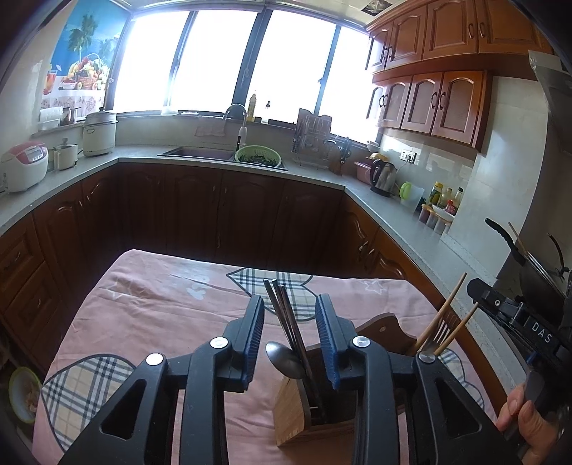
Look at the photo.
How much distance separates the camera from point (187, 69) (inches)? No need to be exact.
50 inches
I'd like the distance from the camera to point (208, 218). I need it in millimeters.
1214 millimeters
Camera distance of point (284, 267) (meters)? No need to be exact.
1.46 meters
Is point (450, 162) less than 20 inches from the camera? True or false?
False
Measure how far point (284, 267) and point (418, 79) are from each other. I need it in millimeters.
1518 millimeters
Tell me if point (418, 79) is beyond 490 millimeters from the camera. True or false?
True
